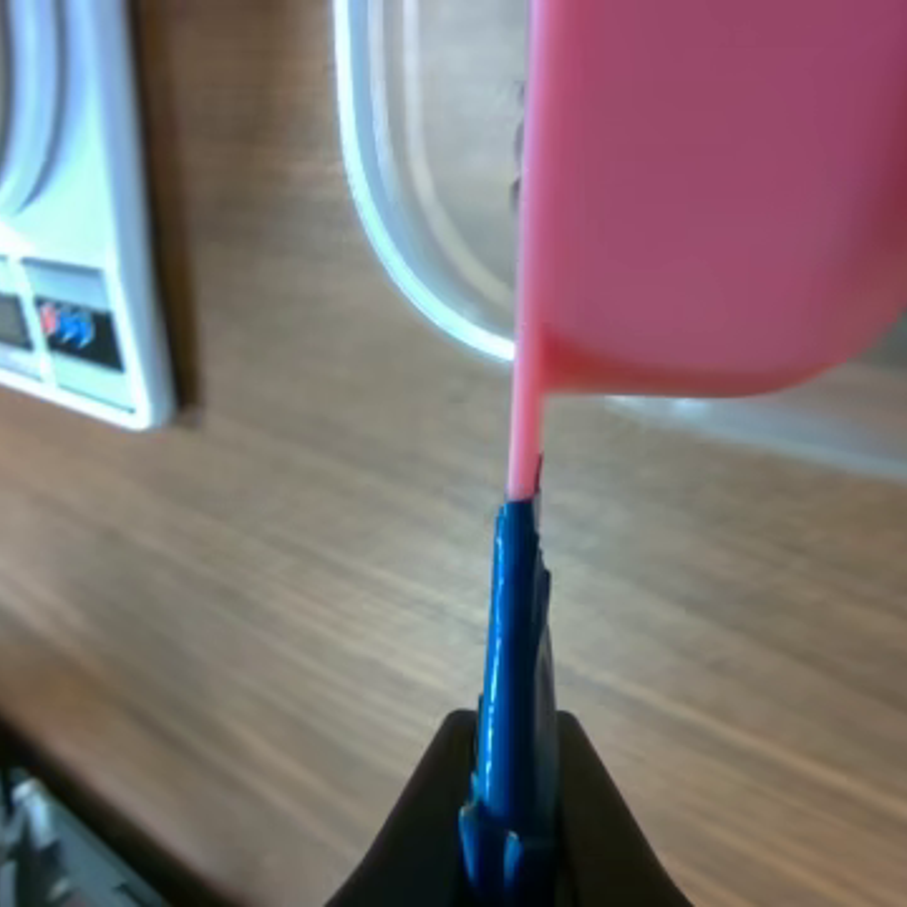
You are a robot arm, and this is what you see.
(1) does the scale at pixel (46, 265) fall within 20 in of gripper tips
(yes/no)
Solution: yes
